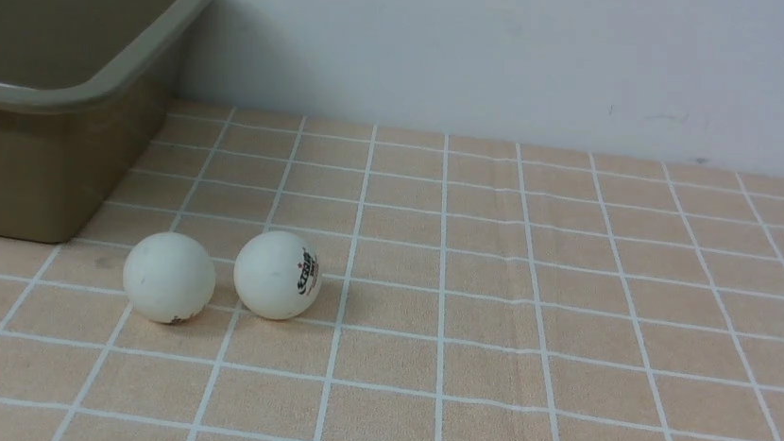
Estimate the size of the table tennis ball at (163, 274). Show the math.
True span ≈ 3.9 cm
Opposite edges: (127, 257), (210, 298)
Span in pixels = √((210 - 127)² + (298 - 257)²) = 93 px
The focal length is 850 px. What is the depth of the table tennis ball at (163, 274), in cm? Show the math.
Depth = focal length · true span / span in pixels = 850 · 3.9 / 93 = 35.6 cm
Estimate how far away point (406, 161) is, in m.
0.541
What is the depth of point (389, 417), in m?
0.348
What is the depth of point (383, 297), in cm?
41.7
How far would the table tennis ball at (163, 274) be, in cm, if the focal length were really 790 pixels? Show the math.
Depth = focal length · true span / span in pixels = 790 · 3.9 / 93 = 33.1 cm
